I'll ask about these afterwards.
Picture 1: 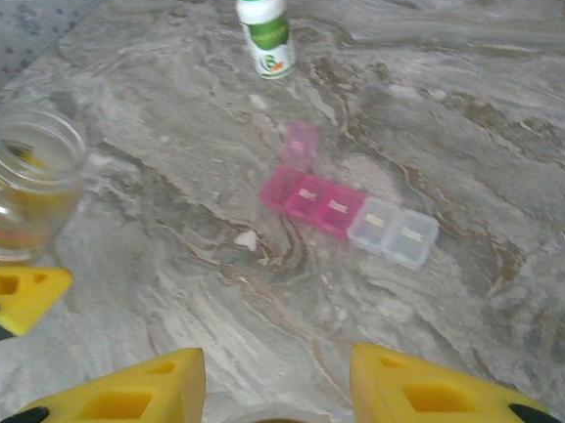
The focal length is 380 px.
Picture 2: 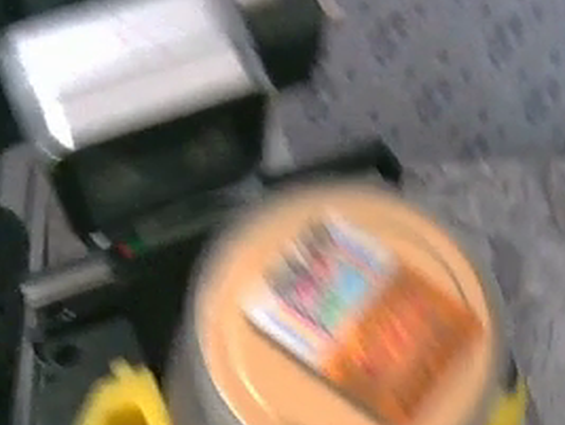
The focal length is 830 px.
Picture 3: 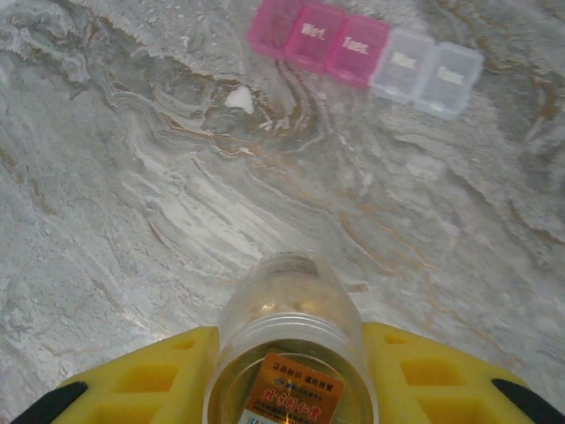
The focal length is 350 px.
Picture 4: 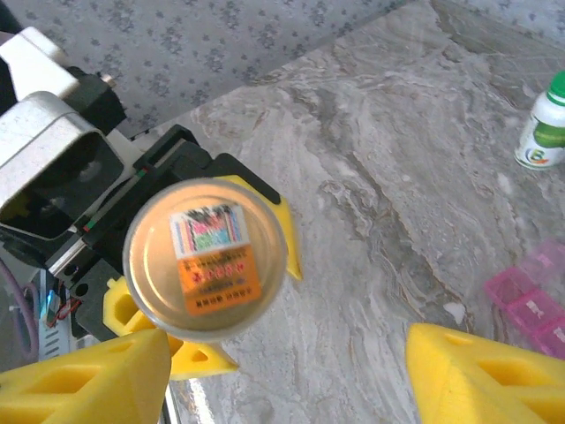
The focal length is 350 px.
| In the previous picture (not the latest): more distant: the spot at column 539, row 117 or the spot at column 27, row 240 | the spot at column 27, row 240 |
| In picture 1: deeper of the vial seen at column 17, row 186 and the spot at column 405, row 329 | the spot at column 405, row 329 |
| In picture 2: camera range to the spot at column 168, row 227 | 18.3 centimetres |
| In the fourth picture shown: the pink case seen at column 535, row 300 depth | 31.3 centimetres |
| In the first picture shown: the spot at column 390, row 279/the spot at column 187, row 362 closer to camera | the spot at column 187, row 362 |
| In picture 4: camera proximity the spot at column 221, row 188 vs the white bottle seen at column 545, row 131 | the spot at column 221, row 188 |
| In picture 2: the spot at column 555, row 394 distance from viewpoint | 57.8 centimetres |
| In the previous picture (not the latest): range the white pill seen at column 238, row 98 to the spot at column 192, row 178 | 6.6 centimetres |
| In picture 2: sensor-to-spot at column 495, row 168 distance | 81.0 centimetres |
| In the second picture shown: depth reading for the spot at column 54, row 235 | 66.7 centimetres |
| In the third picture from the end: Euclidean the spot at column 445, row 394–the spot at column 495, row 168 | 73.8 centimetres |
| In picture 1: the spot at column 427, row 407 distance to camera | 7.2 centimetres |
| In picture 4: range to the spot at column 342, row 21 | 72.8 centimetres |
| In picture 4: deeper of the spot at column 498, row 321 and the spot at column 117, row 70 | the spot at column 117, row 70 |
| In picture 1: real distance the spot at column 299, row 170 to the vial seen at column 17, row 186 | 24.4 centimetres |
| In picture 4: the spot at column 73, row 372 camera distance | 7.1 centimetres |
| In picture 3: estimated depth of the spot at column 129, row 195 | 24.9 centimetres |
